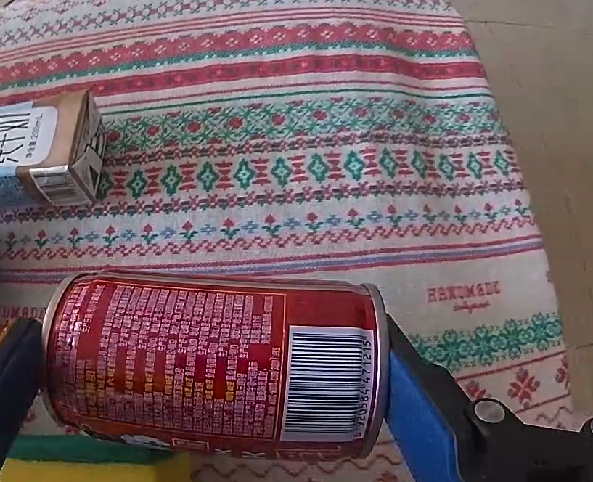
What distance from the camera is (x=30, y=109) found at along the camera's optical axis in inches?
7.20

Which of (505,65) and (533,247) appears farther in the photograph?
(505,65)

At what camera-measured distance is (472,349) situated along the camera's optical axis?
18.6 centimetres

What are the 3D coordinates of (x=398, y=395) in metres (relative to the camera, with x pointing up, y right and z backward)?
(-0.035, 0.024, -0.095)

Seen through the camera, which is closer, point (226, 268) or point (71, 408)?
point (71, 408)

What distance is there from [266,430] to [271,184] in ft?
0.443

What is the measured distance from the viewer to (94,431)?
0.095 metres

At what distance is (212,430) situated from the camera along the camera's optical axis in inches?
3.73

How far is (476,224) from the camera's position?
0.702 feet

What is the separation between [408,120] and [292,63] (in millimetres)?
73

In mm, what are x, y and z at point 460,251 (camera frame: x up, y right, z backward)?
(-6, 79, -206)

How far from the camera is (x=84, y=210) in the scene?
0.670ft

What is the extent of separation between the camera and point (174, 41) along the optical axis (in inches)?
9.80

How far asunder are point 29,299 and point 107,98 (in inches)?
4.86

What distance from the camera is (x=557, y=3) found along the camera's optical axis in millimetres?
795

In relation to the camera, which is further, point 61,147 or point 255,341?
point 61,147

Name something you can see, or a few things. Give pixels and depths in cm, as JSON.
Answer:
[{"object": "red drink can", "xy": [213, 366], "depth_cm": 9.4}, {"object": "light-blue milk carton", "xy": [6, 156], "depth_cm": 17.3}]
